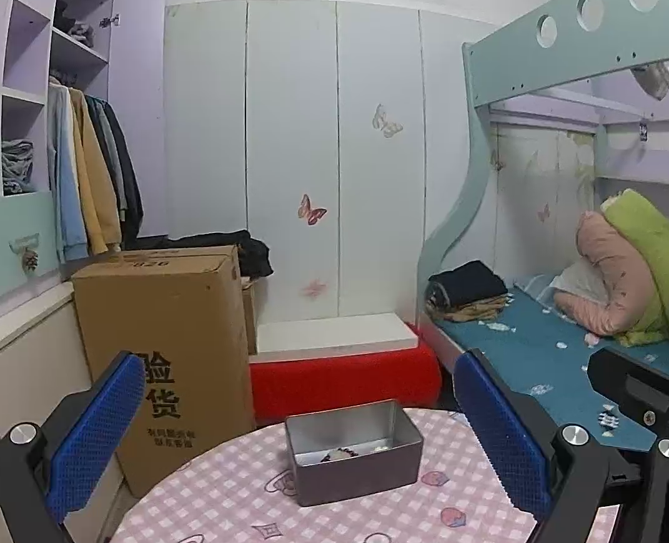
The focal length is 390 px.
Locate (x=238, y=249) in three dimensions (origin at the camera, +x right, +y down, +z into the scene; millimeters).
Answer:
(-346, -79, 1374)

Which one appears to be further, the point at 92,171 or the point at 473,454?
the point at 92,171

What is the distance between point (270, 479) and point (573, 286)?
158.0cm

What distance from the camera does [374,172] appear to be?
1.683 meters

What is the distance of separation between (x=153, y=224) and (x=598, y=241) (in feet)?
6.282

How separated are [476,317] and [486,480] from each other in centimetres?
126.0

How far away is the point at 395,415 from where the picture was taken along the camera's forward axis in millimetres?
478

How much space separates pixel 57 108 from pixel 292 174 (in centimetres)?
99.9

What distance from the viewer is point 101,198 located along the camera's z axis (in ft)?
3.541

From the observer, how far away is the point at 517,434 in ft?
0.256

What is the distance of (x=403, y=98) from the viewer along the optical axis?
161.7 centimetres

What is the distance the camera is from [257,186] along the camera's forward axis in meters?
1.617

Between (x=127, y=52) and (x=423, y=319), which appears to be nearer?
(x=127, y=52)

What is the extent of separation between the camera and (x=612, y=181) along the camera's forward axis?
1731mm

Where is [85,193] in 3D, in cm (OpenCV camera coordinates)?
(-76.4, -23.2, 99.6)

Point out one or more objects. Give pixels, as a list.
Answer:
- open grey rectangular metal tin [354, 452]

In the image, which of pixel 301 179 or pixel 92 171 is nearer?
pixel 92 171

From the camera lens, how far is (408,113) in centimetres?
163.8
